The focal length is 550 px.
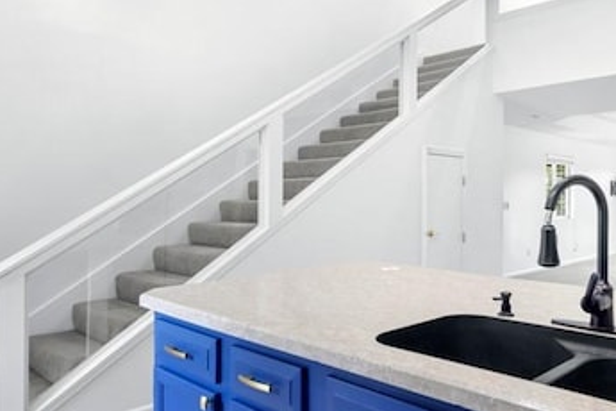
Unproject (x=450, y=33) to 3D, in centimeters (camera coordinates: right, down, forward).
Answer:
(189, -226, 702)

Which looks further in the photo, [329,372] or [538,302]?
[538,302]

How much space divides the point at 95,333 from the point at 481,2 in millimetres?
5641

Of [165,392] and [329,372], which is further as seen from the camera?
[165,392]

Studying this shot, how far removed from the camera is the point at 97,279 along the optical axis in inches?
126

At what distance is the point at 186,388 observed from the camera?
5.62 ft

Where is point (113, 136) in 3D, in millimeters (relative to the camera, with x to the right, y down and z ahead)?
(-1370, -491, 4243)

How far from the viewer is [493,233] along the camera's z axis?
560 centimetres

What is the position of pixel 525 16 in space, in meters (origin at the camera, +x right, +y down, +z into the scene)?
(2.18, -1.88, 5.23)

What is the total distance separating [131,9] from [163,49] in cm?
34

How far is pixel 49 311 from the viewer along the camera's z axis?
9.81 feet

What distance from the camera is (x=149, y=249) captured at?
3540mm

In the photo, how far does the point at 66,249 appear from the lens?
3.02 meters

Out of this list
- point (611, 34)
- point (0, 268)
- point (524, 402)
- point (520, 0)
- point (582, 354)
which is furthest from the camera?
point (520, 0)

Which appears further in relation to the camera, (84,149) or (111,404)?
(84,149)

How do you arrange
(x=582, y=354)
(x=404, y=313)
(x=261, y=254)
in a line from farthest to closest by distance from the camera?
(x=261, y=254)
(x=404, y=313)
(x=582, y=354)

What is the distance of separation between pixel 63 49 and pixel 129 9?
1.94ft

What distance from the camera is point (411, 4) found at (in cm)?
677

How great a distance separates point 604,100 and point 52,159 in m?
5.32

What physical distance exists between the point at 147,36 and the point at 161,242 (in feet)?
5.73

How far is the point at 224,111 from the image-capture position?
484 centimetres

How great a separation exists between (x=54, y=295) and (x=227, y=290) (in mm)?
1520

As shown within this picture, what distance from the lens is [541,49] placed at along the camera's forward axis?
5065 mm
